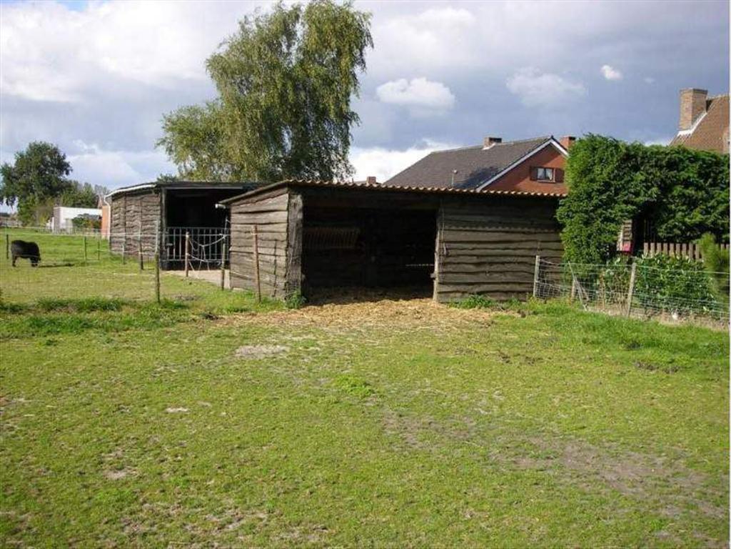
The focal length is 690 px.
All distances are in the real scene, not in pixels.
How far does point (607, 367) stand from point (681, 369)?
95 centimetres

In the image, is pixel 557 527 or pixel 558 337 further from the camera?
pixel 558 337

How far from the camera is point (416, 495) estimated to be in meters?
4.71

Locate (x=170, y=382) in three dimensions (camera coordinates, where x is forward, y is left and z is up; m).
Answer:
(7.67, 2.16, -1.19)

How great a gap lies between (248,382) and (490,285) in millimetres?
9247

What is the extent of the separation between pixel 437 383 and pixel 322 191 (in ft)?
24.2

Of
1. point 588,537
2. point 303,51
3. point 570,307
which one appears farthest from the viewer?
point 303,51

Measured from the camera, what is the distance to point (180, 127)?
39.9 metres

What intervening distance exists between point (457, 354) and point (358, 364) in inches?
64.3

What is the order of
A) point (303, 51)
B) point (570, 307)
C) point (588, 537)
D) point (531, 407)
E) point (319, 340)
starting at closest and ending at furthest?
point (588, 537) → point (531, 407) → point (319, 340) → point (570, 307) → point (303, 51)

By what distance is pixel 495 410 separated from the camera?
6.95 meters

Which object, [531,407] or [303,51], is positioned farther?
[303,51]

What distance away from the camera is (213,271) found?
82.5 ft

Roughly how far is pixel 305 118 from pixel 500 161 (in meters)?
11.9

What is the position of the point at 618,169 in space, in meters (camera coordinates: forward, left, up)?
(14.83, -5.43, 2.26)

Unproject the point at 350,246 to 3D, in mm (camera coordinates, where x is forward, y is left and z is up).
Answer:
(19219, 407, 764)

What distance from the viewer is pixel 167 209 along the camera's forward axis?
2744 centimetres

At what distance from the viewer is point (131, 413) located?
645 centimetres

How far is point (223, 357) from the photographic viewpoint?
9078 millimetres

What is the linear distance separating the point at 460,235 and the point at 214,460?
11.1 metres

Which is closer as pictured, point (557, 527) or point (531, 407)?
point (557, 527)

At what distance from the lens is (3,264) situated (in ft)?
78.5

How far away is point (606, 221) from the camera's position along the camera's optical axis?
15016 mm
